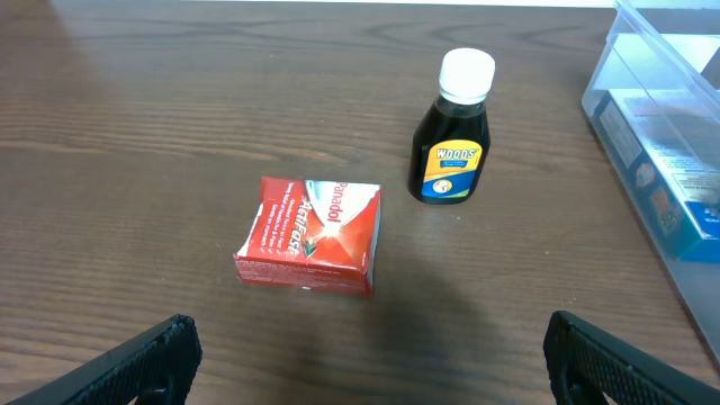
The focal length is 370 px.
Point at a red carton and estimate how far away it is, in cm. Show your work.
Position in the image: (308, 248)
Opposite edges: (252, 227), (376, 240)
Apparent size = √((376 - 252)² + (240 - 227)²) = 125 px
Real size ≈ 7.7 cm
Depth = focal length · real size / apparent size = 370 · 7.7 / 125 = 22.8 cm
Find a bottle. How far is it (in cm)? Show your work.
Position in the image: (451, 140)
Opposite edges: (420, 122), (488, 130)
Apparent size = √((488 - 420)² + (130 - 122)²) = 68 px
Real size ≈ 4.3 cm
Depth = focal length · real size / apparent size = 370 · 4.3 / 68 = 23.4 cm
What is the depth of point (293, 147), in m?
0.33
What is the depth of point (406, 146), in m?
0.33
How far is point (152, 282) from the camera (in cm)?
24.1
